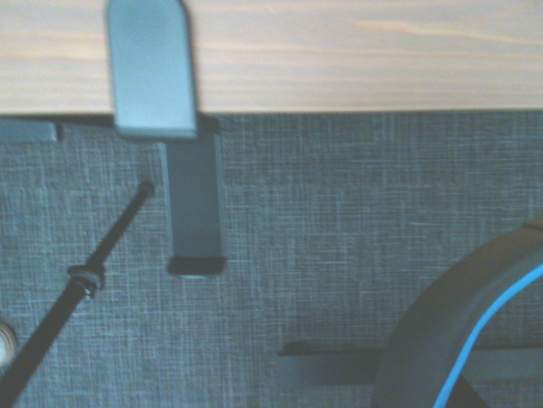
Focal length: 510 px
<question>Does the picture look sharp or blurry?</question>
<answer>Somewhat blurry</answer>
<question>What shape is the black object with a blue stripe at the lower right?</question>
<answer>Curved, like an arch</answer>
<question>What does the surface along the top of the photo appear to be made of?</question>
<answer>Light wood</answer>
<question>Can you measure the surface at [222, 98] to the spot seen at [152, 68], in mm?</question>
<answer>36</answer>
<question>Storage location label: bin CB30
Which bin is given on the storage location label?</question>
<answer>CB30</answer>
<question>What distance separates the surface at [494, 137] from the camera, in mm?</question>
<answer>1034</answer>
